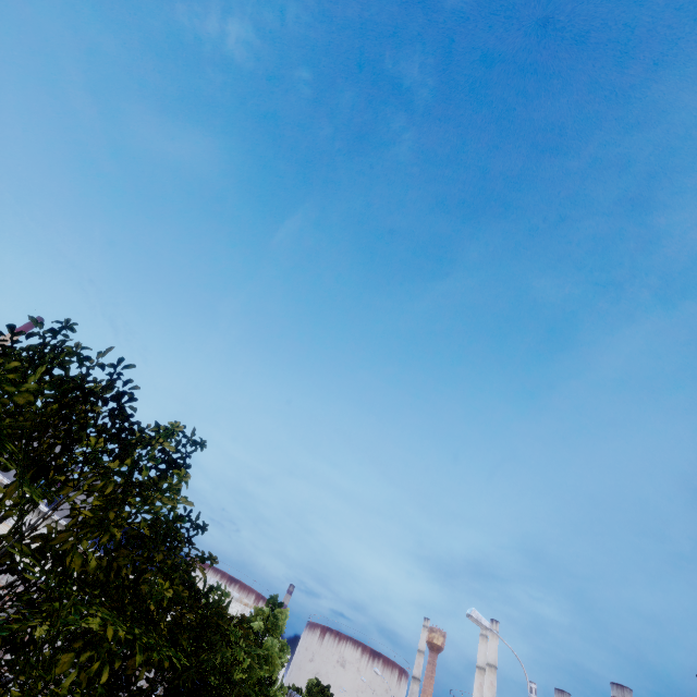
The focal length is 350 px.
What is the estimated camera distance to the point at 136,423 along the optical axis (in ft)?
15.4

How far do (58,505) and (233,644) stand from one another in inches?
458

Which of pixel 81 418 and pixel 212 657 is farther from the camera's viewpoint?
pixel 212 657

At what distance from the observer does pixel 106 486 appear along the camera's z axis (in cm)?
454

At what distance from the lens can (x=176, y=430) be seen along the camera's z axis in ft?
17.2

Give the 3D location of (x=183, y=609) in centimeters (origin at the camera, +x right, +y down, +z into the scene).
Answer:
(-238, 376, 503)

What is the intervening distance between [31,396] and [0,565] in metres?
1.93

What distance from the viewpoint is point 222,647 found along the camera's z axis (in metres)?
11.2

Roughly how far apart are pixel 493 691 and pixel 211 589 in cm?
9903

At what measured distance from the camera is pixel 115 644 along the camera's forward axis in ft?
14.1

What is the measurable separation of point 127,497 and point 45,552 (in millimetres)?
965

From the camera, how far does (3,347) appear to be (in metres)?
4.91

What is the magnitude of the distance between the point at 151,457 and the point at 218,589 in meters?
14.1

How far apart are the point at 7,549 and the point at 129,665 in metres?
2.14

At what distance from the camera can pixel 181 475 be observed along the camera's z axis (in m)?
5.59

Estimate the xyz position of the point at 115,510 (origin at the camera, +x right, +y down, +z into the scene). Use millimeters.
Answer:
(-2723, 1894, 4082)

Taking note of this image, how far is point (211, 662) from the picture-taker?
10625mm

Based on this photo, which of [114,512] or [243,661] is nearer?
[114,512]

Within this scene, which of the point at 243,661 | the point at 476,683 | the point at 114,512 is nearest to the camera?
the point at 114,512

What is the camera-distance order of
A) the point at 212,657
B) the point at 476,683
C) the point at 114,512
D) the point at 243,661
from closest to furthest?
the point at 114,512 → the point at 212,657 → the point at 243,661 → the point at 476,683

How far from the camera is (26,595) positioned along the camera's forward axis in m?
4.15

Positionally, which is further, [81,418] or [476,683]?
[476,683]

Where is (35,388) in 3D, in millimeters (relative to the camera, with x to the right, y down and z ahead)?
(-4039, 513, 4496)
